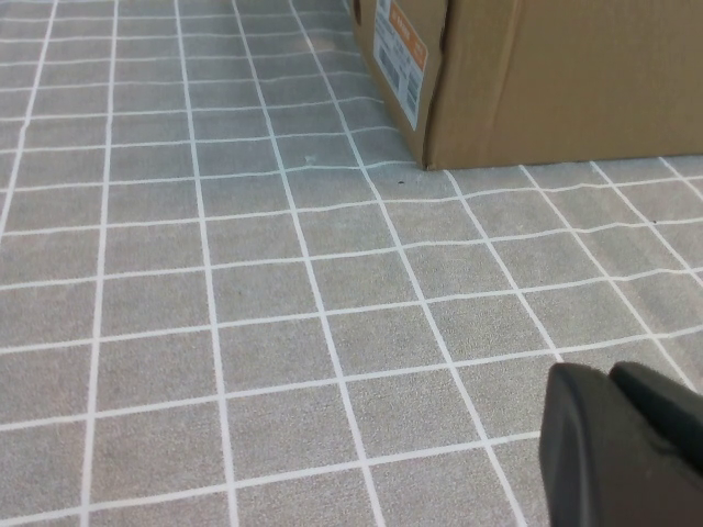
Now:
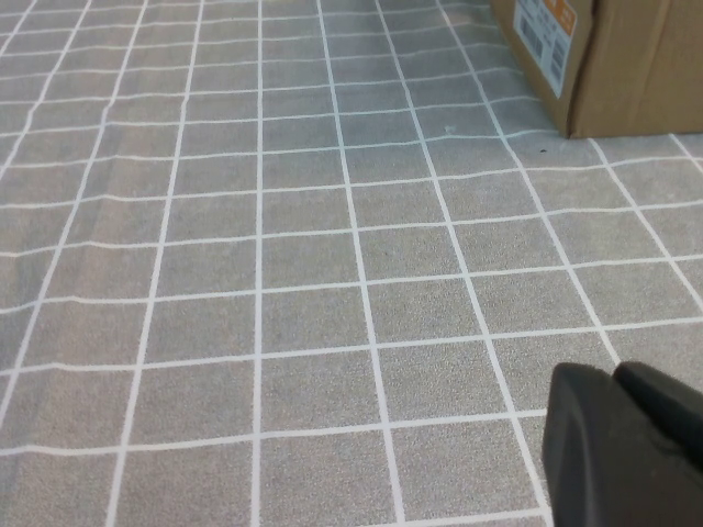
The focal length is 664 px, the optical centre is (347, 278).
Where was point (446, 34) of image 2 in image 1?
[309, 61]
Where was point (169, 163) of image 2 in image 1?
[2, 195]
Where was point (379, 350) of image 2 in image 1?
[228, 401]
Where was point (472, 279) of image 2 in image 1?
[328, 318]
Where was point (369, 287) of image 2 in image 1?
[220, 330]
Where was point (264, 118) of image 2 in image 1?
[112, 144]
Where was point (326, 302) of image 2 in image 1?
[172, 349]
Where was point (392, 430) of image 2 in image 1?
[238, 491]
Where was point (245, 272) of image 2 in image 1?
[82, 319]
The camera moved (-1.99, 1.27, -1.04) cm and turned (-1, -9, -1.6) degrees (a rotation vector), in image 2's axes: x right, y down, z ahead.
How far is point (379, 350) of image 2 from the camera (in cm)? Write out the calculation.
In image 1: (228, 401)
Lens distortion: small
Without the rotation = (228, 401) rotated by (1, 9, 1.6) degrees = (331, 385)
Parallax in x = 331 - 379 = -48 px
Pixels from centre = 331 - 347 = -16 px
Depth = (focal length * move right - pixels from centre * move ahead) / parallax = (664 * (-1.99) - (-16) * (-1.04)) / (-48) = (-1321.36 - 16.64) / (-48) = -1338 / (-48) = 27.9 cm
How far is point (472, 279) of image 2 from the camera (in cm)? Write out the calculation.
In image 1: (328, 318)
Lens distortion: small
Without the rotation = (328, 318) rotated by (1, 9, 1.6) degrees = (432, 308)
Parallax in x = 432 - 472 = -40 px
Pixels from centre = 432 - 347 = 85 px
Depth = (focal length * move right - pixels from centre * move ahead) / parallax = (664 * (-1.99) - 85 * (-1.04)) / (-40) = (-1321.36 - (-88.4)) / (-40) = -1232.96 / (-40) = 30.8 cm
